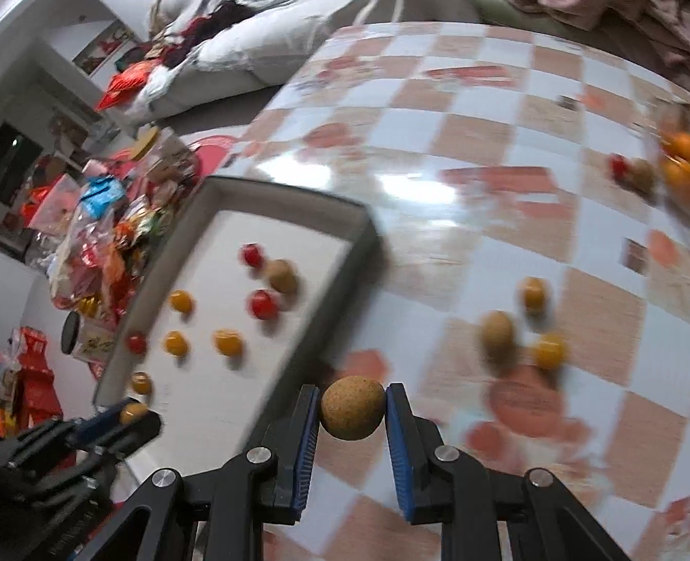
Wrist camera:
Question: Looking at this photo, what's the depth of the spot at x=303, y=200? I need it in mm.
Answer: Roughly 255 millimetres from the viewpoint.

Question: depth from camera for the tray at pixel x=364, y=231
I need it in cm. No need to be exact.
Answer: Roughly 21 centimetres from the viewpoint.

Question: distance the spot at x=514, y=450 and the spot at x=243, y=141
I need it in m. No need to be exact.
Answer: I get 0.43 metres.

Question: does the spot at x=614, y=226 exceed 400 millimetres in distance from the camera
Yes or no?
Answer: No

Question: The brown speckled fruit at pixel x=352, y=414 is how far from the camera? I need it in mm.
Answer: Depth: 101 millimetres.

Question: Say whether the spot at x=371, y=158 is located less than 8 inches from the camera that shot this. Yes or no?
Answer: No

